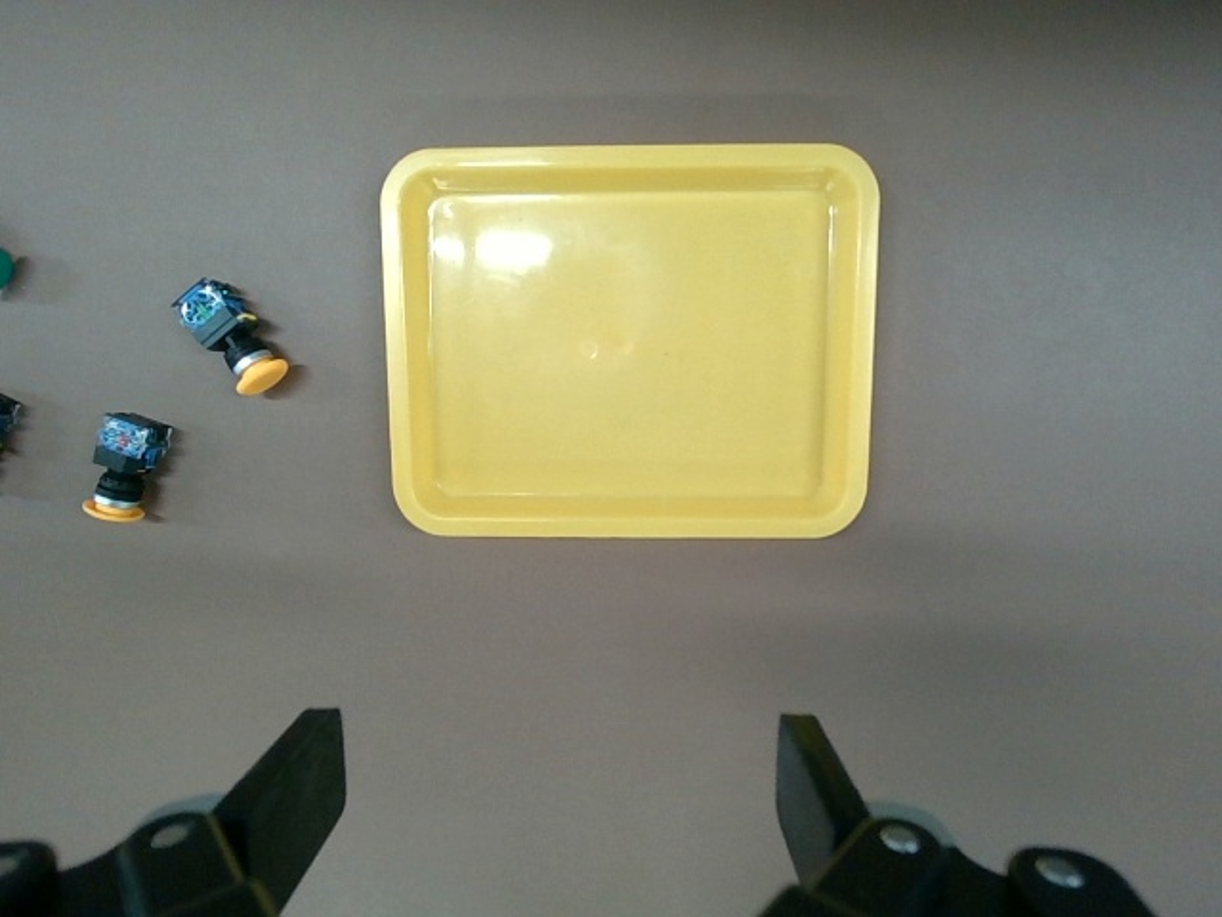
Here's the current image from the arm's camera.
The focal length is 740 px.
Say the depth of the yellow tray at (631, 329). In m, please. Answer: 0.532 m
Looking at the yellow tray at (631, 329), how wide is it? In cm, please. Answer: 33.7 cm
